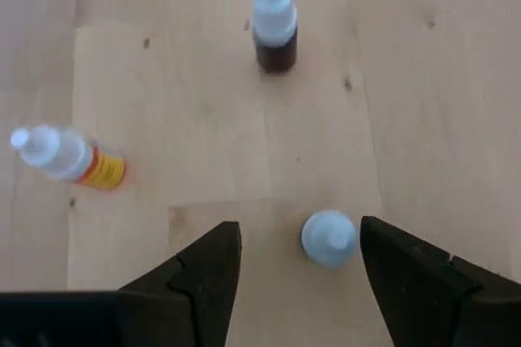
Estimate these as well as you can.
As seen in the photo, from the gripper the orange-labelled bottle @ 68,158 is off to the left.
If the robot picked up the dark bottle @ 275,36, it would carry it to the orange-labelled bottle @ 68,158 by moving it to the left in the frame.
